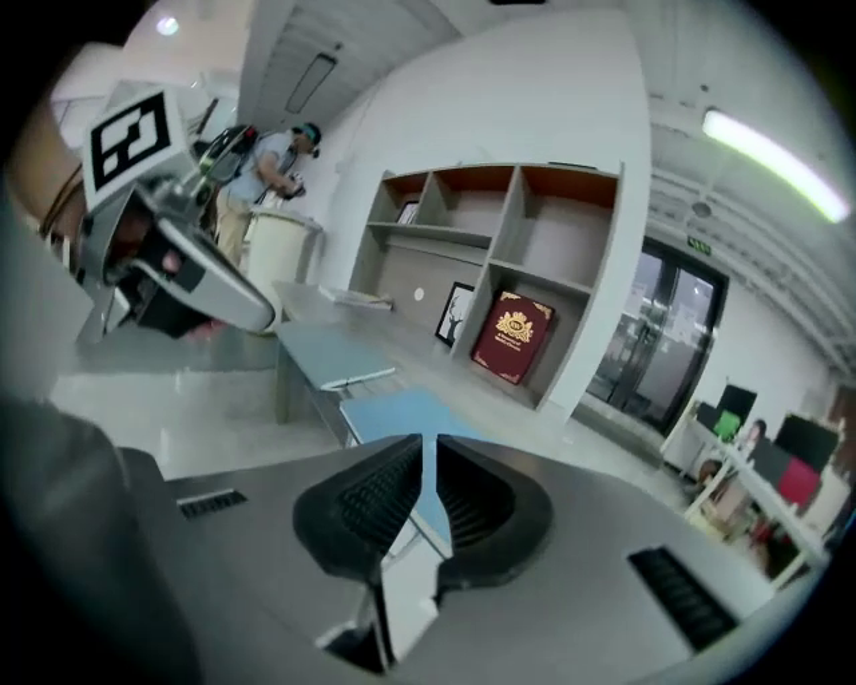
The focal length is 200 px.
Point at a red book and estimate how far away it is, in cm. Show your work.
Position in the image: (515, 337)
Endpoints: (485, 325), (541, 350)
Size in pixels = sqrt((541 - 485)^2 + (350 - 325)^2) = 61 px
True size ≈ 16.4 cm
Depth = focal length * true size / size in pixels = 200 * 16.4 / 61 = 53.8 cm
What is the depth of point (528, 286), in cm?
52.1
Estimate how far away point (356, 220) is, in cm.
108.8
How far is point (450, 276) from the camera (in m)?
0.687
